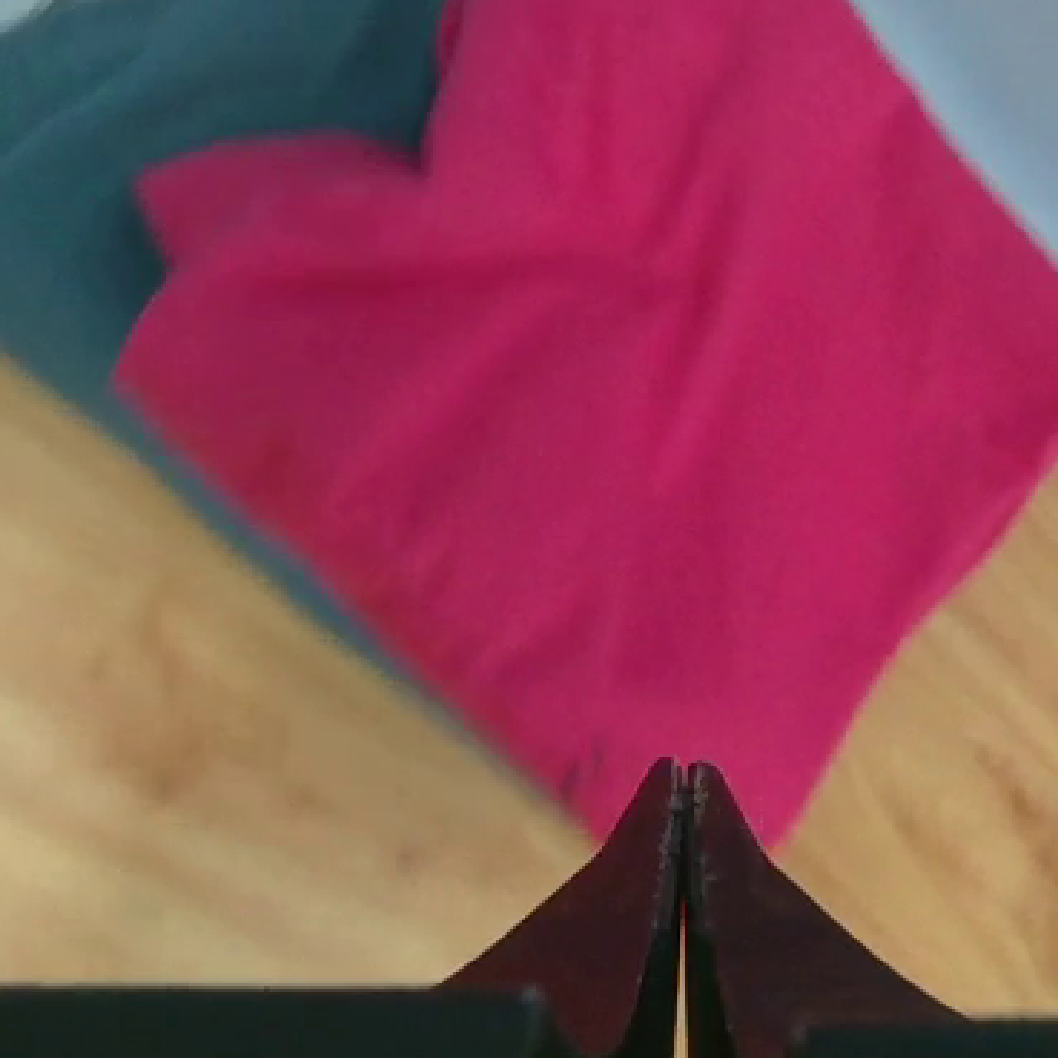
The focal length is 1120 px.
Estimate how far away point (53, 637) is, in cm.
25.2
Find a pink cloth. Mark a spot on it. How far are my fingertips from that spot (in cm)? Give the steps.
Where the fingertips would meet: at (682, 802), depth: about 14.9 cm
Pink cloth: at (643, 394), depth: about 26.6 cm
Forward = object depth - fingertip depth = 26.6 - 14.9 = 11.7 cm
Right of the fingertips: about -1.0 cm
Down from the fingertips: about -8.1 cm
Straight-line distance = sqrt(forward^2 + right^2 + down^2) = sqrt(11.7^2 + (-1.0)^2 + (-8.1)^2) = 14.3 cm
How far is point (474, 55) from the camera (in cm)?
23.5
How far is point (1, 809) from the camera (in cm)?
24.9
